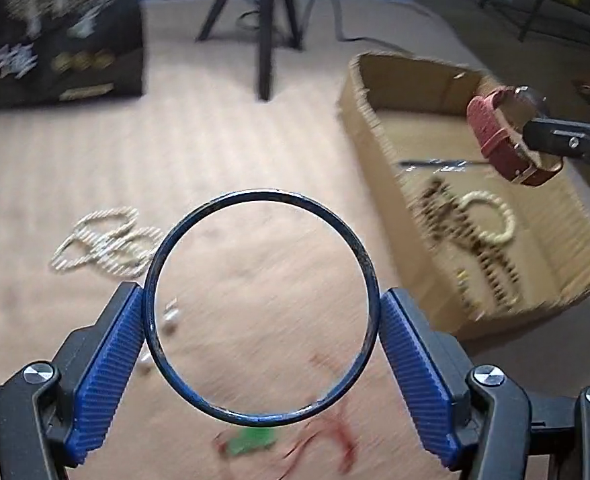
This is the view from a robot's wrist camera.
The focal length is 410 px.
camera proximity the spot at (227, 177) vs the spot at (234, 19) = the spot at (227, 177)
the spot at (298, 269) depth estimate = 29.0 cm
measured depth of the spot at (463, 449) = 6.7 cm
farther of the spot at (439, 91) and the spot at (72, 237) = the spot at (439, 91)
Distance (the spot at (72, 237), the spot at (234, 19)) = 37.1 cm
3D dist the spot at (486, 169) to the spot at (227, 177) = 25.9 cm
